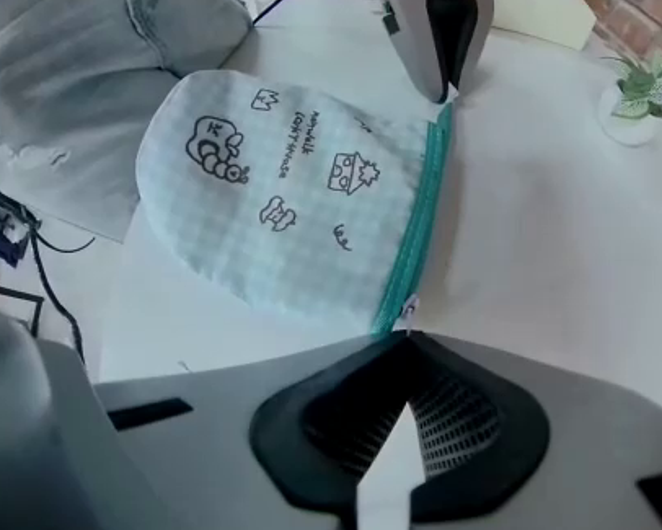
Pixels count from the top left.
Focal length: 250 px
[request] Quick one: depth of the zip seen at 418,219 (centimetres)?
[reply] 11.9
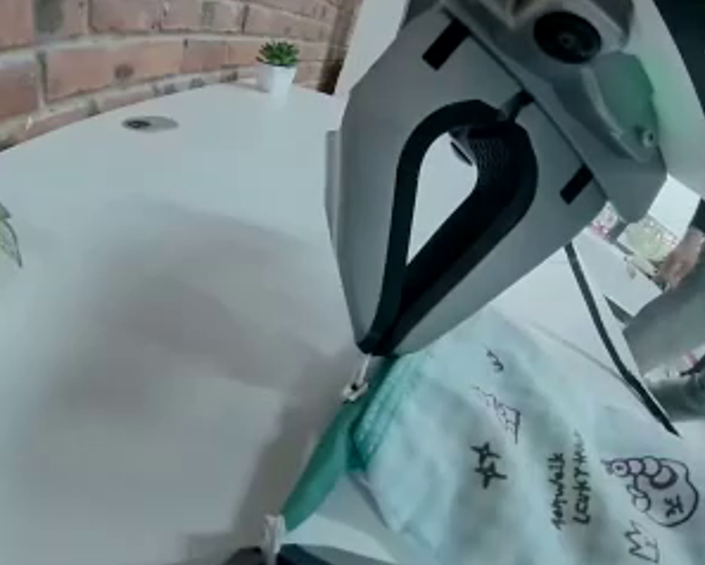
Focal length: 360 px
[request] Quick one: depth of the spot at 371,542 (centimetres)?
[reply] 10.5
